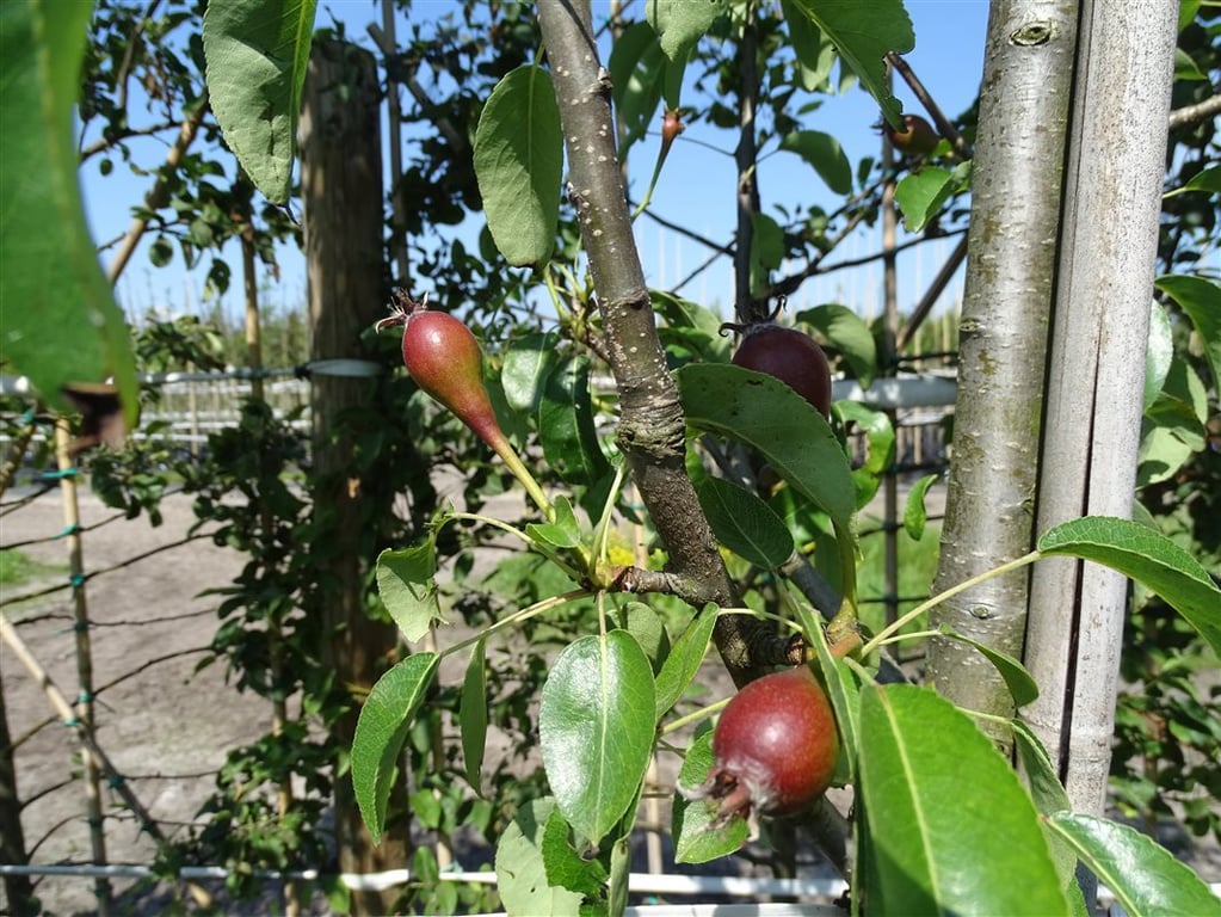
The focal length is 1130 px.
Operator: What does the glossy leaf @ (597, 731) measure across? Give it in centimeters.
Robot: 2.5 centimeters
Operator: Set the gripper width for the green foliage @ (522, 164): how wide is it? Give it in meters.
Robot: 0.023 meters
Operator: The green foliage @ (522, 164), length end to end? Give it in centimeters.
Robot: 5.2 centimeters
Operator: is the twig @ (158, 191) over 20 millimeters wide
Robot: No
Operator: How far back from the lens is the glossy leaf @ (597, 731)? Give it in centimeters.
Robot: 24.6 centimeters
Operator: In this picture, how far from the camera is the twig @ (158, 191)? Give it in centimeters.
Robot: 75.4 centimeters
